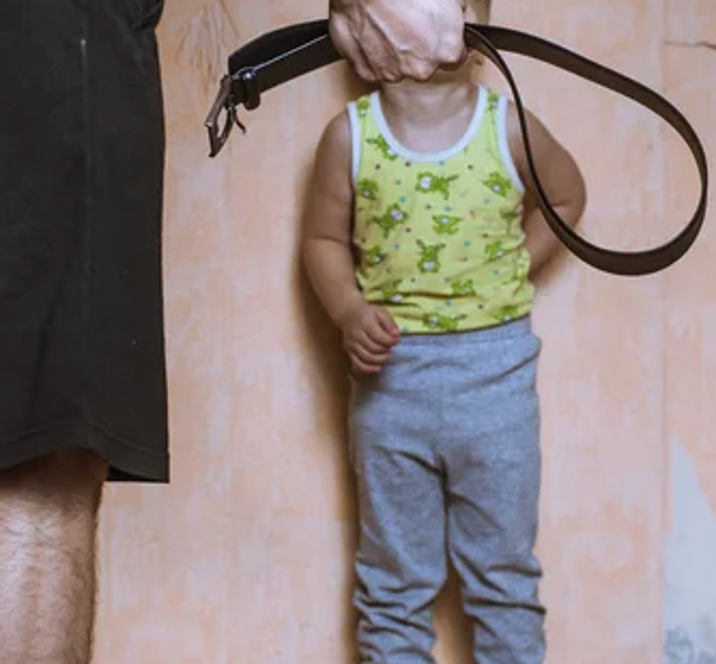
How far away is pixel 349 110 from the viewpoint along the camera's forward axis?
7.38 feet

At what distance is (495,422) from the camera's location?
223 centimetres

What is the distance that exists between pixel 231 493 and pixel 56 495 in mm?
1161

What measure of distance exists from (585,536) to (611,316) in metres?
0.28

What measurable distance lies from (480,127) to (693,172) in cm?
33

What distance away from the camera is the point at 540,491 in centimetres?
237

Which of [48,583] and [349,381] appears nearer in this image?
[48,583]

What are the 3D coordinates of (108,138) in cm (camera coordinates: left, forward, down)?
(15, 114, -12)

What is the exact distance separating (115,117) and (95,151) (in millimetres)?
26

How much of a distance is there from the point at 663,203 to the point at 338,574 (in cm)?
63

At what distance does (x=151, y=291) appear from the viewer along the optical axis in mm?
1178

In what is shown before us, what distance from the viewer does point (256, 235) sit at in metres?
2.30

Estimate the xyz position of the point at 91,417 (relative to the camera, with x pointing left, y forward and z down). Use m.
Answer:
(0.16, 1.13, 0.05)

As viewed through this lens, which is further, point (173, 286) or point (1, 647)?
point (173, 286)

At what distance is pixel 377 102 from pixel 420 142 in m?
0.07

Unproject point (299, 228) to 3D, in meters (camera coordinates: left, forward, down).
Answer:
(0.07, 2.31, -0.13)

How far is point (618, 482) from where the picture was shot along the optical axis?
2419 mm

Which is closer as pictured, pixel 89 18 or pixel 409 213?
pixel 89 18

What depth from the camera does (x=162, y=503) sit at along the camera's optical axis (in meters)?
2.31

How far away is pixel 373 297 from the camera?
7.36ft

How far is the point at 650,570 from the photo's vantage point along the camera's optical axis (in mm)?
2441
